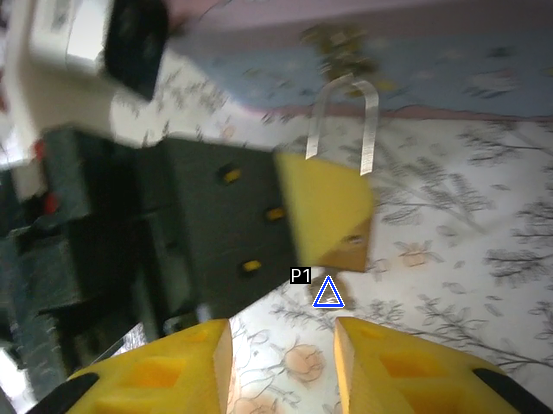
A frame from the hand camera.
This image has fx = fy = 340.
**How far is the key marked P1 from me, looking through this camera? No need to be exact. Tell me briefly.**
Estimated at 16 centimeters.

